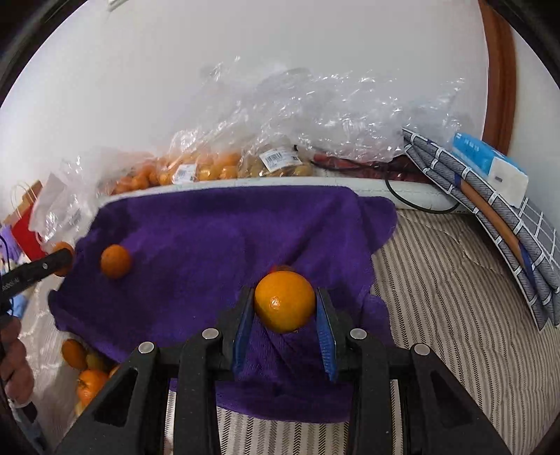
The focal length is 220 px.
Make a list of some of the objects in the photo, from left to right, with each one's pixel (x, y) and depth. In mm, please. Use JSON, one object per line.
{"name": "purple towel", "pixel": [193, 252], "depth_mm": 214}
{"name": "clear plastic bag", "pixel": [362, 118], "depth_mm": 276}

